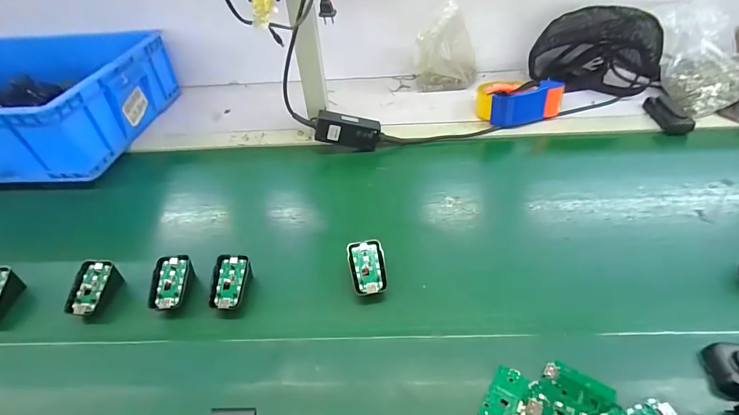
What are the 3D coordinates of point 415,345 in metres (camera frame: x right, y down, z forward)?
(0.051, 0.154, 0.411)

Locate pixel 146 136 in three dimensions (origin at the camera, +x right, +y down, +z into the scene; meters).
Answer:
(-0.456, -0.146, 0.754)

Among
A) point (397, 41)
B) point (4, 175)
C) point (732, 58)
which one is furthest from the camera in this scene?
point (397, 41)

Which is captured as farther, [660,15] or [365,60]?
[365,60]

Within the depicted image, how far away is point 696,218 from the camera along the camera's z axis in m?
0.530

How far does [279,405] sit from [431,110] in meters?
0.606

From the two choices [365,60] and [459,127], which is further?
[365,60]

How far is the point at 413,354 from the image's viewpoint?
40.6cm

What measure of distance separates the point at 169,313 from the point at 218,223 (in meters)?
0.161

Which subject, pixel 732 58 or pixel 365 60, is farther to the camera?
pixel 365 60

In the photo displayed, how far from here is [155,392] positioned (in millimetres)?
688

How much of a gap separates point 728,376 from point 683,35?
651 millimetres

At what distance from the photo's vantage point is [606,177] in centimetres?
77.3

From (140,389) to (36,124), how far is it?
1.597 feet

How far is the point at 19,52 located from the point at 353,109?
0.821m

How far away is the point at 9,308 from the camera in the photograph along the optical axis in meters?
0.479

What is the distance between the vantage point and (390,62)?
3.559 feet

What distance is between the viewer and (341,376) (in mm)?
402

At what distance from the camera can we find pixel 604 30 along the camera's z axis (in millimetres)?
804

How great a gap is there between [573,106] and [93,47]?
116.7 cm

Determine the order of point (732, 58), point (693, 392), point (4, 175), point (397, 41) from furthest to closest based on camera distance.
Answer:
point (397, 41) > point (732, 58) > point (4, 175) > point (693, 392)

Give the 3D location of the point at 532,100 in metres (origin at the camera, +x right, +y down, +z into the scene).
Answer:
(0.312, -0.204, 0.702)

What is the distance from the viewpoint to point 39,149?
2.030 ft
